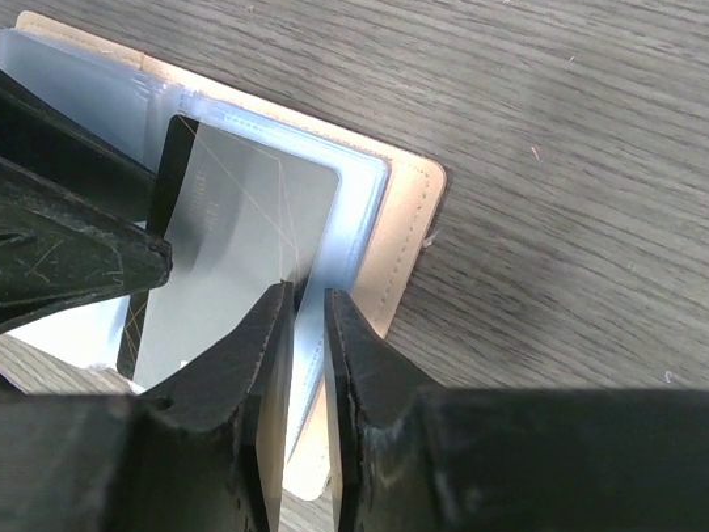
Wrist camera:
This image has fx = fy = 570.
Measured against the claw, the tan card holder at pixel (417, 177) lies right.
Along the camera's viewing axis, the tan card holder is 142 mm out.
